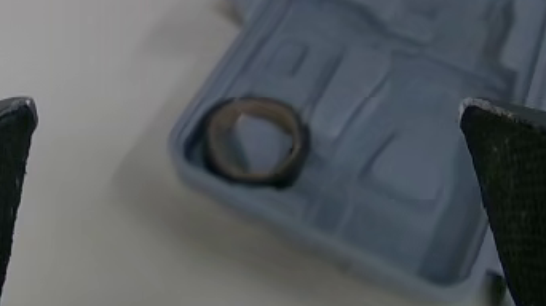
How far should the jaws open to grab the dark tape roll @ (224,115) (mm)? 41 mm, roughly.
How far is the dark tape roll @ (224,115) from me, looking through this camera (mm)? 257 mm or so.
